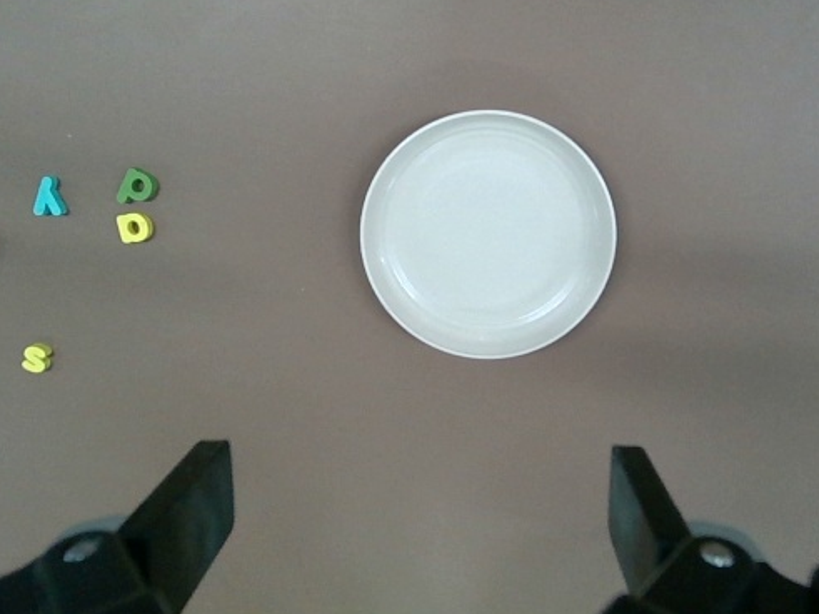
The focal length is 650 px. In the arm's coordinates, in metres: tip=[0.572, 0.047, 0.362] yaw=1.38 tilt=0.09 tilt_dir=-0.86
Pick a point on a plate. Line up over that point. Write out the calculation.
Plate: pixel (489, 226)
Going straight down, the gripper lands at: (476, 216)
Gap right in the image ≈ 0.011 m
Gap up in the image ≈ -0.008 m
Image right, in the arm's axes = (cos(yaw), sin(yaw)) = (cos(1.38), sin(1.38)) = (0.190, 0.982)
Image up, in the arm's axes = (-sin(yaw), cos(yaw)) = (-0.982, 0.190)
Move = gap right × image right + gap up × image up = 0.011 × (0.190, 0.982) + (-0.008) × (-0.982, 0.190) = (0.010, 0.009) m
Target = tip + move = (0.572, 0.047) + (0.010, 0.009) = (0.582, 0.056) m
Distance to move = √(0.010² + 0.009²) = 0.013 m
Lined up before the move (within 0.02 m)? 0.013 < 0.02, so yes
